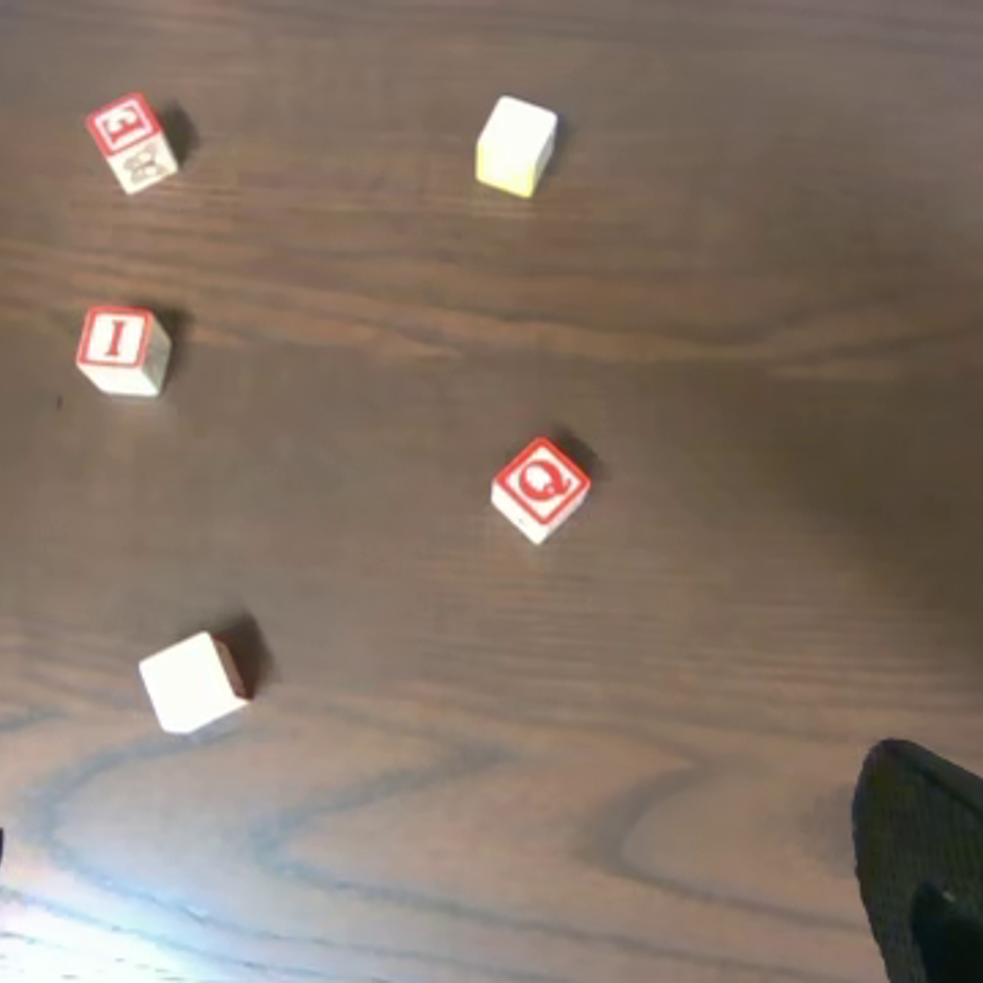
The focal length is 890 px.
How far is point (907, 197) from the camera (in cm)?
43.6
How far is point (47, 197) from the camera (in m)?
0.465
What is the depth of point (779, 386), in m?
0.411
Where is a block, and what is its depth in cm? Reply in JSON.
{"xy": [542, 487], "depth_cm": 37.3}
